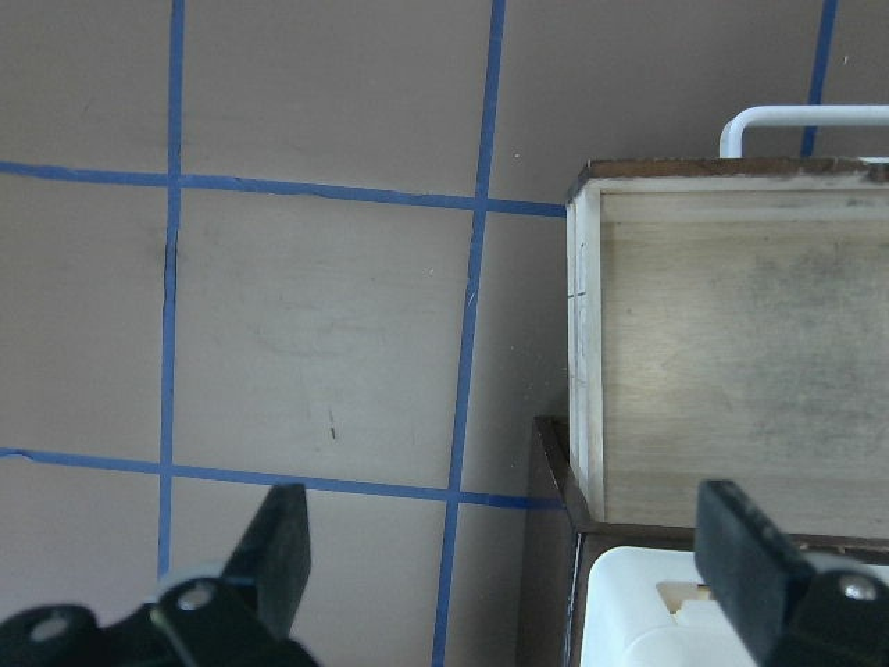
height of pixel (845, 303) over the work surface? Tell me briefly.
Its height is 11.3 cm.
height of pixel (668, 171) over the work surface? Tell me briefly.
It's 17.5 cm up.
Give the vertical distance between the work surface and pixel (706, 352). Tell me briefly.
Its height is 11.9 cm.
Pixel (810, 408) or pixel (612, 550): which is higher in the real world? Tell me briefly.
It's pixel (612, 550).
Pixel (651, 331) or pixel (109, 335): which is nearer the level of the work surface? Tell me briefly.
Pixel (109, 335) is lower.
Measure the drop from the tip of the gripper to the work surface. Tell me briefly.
I'd estimate 35.5 cm.
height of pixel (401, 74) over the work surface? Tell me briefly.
It's 0.0 cm up.
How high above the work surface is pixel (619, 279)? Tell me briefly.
It's 11.2 cm up.
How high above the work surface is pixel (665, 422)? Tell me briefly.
It's 12.5 cm up.
